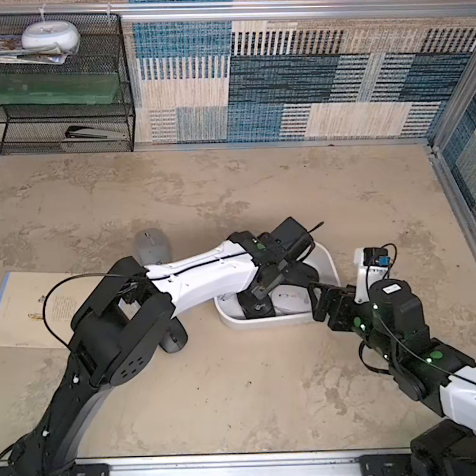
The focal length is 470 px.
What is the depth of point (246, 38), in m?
1.04
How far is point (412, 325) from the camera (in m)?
0.64
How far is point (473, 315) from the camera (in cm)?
93.3
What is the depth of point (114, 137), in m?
1.11
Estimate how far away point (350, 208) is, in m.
1.12
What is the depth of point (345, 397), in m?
0.84
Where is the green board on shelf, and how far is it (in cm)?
(50, 89), 98.6 cm
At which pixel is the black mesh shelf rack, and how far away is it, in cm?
(45, 83), 109.0 cm
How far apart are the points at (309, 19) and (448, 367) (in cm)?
72.0
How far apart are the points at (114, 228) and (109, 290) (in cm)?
52.1
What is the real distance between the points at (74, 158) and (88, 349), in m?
0.72
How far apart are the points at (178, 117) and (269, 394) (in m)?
0.68
